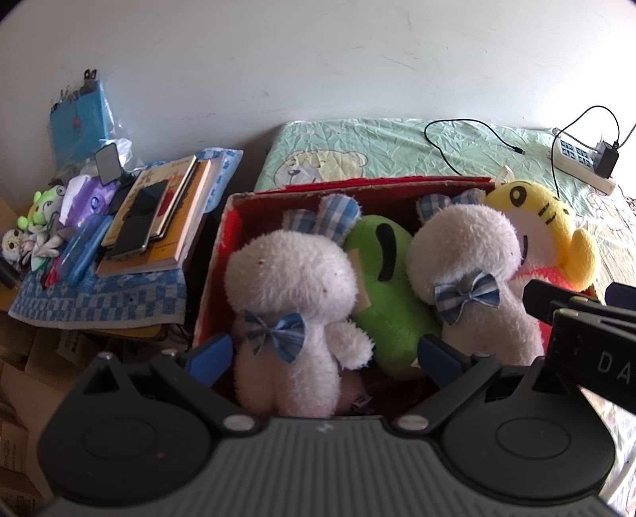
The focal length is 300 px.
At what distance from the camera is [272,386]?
0.503ft

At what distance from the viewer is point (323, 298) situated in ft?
0.506

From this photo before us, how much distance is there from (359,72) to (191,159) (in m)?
0.360

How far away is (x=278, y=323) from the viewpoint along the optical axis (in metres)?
0.157

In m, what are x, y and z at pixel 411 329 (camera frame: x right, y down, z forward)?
(0.052, 0.041, 0.178)

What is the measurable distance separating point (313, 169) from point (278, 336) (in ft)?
1.182

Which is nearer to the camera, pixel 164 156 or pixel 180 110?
pixel 180 110

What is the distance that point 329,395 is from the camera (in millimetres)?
149

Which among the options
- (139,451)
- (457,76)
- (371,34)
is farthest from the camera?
(457,76)

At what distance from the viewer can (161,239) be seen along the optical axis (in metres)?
0.393

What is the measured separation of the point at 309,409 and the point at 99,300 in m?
0.409

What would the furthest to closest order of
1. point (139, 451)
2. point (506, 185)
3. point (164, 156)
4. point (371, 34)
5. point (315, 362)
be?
point (164, 156)
point (371, 34)
point (506, 185)
point (315, 362)
point (139, 451)

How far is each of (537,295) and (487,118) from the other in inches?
23.14

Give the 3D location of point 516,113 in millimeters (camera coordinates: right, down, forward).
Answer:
(418, -333, 497)

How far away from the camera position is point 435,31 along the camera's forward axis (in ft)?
1.292

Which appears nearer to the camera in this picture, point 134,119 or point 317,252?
point 317,252

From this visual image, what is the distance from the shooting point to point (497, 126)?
1.708ft

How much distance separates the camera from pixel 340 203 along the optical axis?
218 mm

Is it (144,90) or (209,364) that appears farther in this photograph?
(144,90)

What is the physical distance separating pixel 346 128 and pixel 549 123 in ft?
1.615

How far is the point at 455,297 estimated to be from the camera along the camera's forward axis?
16.1 cm

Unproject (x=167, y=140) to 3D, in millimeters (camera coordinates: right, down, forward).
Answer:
(-393, -301, 600)

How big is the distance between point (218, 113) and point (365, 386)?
612mm
